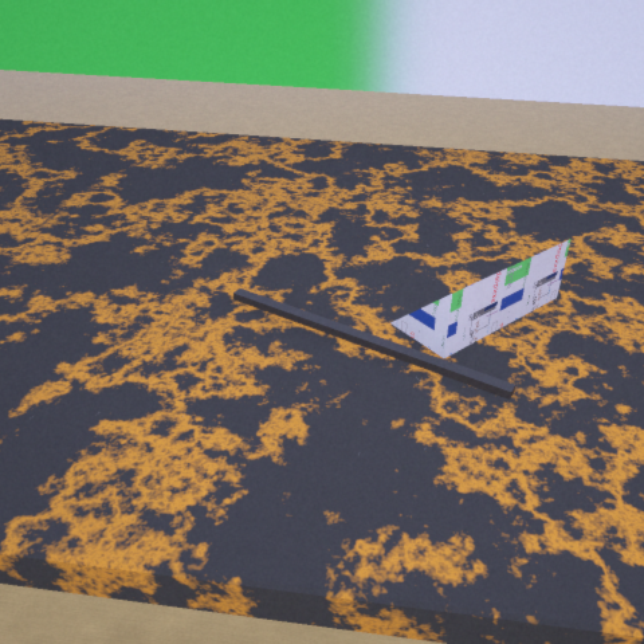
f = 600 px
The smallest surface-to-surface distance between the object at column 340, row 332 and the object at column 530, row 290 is 0.9 cm.
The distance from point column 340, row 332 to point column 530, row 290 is 15.1 cm.
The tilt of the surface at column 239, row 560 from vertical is 90 degrees.
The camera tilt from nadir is 56 degrees.
